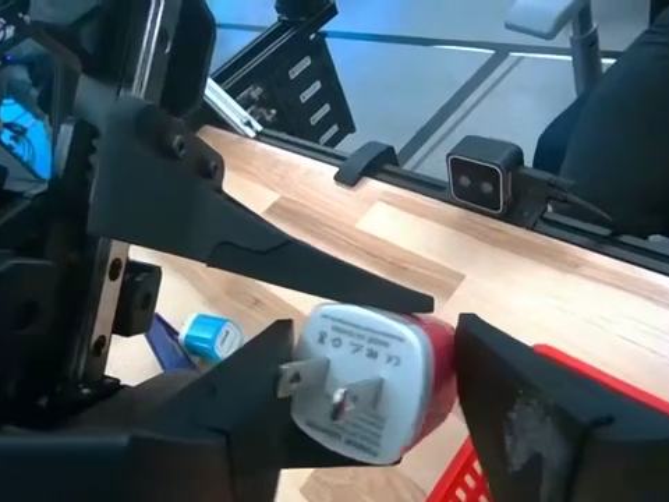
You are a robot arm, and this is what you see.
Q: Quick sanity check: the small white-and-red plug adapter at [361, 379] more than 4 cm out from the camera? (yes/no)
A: Yes.
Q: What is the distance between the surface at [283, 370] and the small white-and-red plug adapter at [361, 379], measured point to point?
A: About 1.6 cm.
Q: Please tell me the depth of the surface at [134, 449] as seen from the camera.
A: About 3.6 cm.
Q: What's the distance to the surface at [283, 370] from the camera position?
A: About 8.6 cm.
